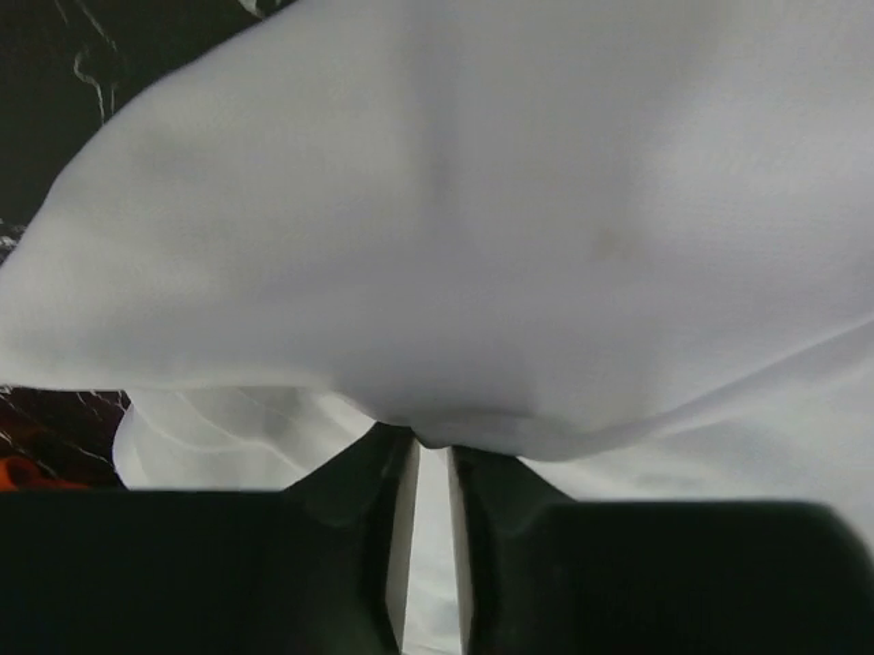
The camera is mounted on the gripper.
Query: State the lateral offset of the cloth at pixel (x=556, y=232) with respect to the gripper tips. (Unit: mm)
Result: right by 24
